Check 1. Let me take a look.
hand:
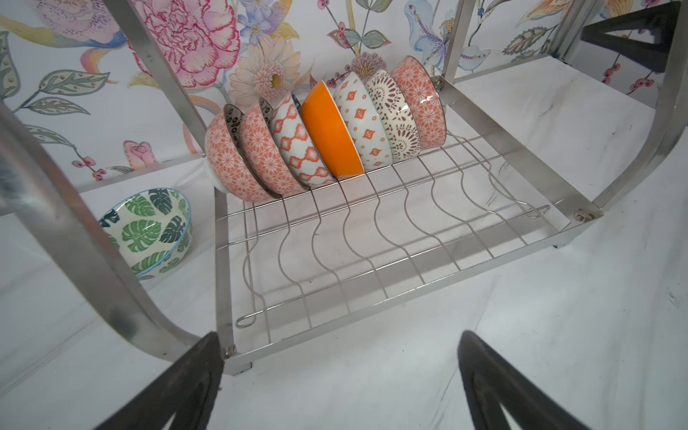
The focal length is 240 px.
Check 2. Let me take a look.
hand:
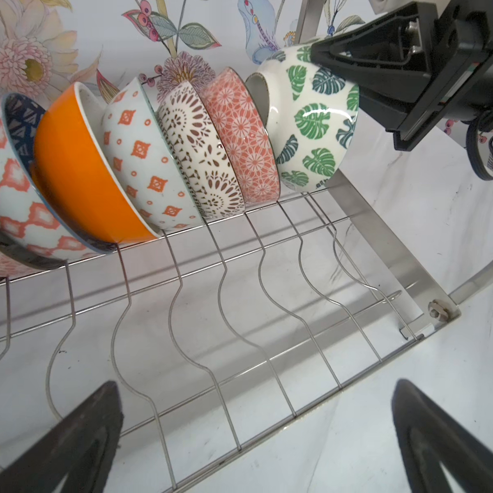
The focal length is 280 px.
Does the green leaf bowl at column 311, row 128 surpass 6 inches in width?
Nope.

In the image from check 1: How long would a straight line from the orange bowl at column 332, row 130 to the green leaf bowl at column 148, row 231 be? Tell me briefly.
It's about 11.3 inches.

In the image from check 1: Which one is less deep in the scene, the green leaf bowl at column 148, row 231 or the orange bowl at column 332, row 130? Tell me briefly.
The orange bowl is the nearer one.

